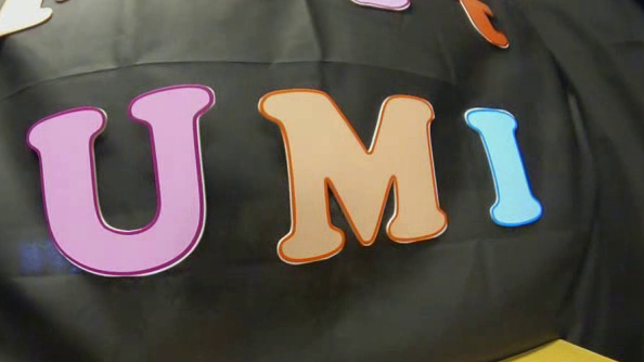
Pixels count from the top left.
Input: What's the depth to the point at <175, 315>? Give it in metres.
Output: 0.458 m
Input: What's the distance from my viewpoint to the point at <274, 155>? Give it in metres.
Output: 0.521 m
Input: Please tell me the depth of the point at <120, 193> as seen from the camera. Give it in metres.
Output: 0.456 m
Input: Along the viewing direction, how far away is the point at <230, 353>? Give it in metres.
Output: 0.478 m
Input: which one closer to camera, the point at <467, 95> or the point at <137, 275>?
Output: the point at <137, 275>
Input: What's the z-distance of the point at <48, 75> from the camera? Give it in metres.
Output: 0.448 m
Input: Find out if the black cloth wall @ <226, 314> is farther than 1 m from the camera
Return a boolean.
Output: false
